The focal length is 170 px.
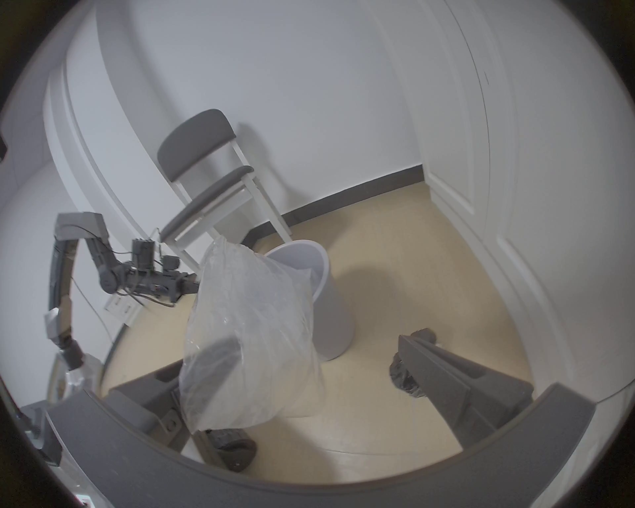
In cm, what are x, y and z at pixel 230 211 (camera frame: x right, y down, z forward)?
(-27.1, -13.4, 48.7)

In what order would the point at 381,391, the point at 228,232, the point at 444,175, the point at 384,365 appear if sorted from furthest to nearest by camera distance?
the point at 228,232
the point at 444,175
the point at 384,365
the point at 381,391

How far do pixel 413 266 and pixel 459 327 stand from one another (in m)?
0.219

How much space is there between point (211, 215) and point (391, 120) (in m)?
0.836

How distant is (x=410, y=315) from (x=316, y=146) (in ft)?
2.635

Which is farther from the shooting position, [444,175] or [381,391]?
[444,175]

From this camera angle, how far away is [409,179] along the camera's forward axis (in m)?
0.782

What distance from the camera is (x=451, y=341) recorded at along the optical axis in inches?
11.18

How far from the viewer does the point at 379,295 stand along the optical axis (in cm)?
46.2

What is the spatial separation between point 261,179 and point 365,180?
0.571m

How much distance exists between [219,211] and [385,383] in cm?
62.6

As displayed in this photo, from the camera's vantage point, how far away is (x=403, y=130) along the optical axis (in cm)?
63.3

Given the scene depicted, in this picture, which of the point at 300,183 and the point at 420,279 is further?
the point at 300,183

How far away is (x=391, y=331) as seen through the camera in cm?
37.1

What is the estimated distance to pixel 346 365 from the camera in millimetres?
360

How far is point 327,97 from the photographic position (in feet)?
1.926

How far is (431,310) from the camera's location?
0.357 metres

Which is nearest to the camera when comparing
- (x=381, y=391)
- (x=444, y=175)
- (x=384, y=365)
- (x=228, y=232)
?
(x=381, y=391)

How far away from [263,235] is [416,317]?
1031 mm

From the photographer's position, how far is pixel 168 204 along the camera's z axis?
0.720m

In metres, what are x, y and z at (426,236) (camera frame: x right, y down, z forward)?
(0.374, -0.060, 0.523)

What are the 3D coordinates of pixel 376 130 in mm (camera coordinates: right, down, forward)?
(277, -572, 659)
